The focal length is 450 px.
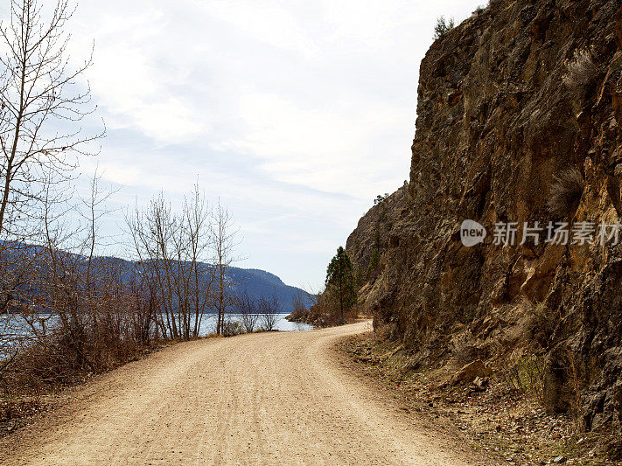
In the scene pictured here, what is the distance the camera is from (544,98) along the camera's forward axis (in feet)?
36.5

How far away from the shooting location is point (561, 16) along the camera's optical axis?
1162cm

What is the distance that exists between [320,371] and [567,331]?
23.2 ft

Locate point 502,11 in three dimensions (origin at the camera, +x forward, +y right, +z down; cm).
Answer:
(1507, 644, -744)

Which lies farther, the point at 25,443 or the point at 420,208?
the point at 420,208

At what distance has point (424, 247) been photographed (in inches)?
663

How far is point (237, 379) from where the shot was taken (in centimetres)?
1151

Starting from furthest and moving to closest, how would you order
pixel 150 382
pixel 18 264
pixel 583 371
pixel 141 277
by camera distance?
pixel 141 277
pixel 150 382
pixel 18 264
pixel 583 371

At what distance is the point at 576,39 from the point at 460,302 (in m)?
7.31

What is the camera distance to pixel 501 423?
8.18 metres

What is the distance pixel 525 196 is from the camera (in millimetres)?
11127

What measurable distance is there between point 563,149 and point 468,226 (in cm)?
396

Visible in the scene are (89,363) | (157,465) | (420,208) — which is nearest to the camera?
(157,465)

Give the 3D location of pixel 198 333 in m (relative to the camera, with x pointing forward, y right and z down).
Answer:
(24.33, -6.19, 5.52)

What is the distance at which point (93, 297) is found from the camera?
39.7 feet

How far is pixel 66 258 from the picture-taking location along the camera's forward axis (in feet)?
48.7

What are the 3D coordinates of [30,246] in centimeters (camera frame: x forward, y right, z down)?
(888, -565, 27)

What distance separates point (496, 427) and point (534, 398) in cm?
104

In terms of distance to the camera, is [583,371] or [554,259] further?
[554,259]

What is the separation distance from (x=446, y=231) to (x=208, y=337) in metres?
15.0

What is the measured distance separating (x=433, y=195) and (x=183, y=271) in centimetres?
1461

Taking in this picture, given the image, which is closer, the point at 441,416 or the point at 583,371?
the point at 583,371

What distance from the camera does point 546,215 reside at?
34.2ft
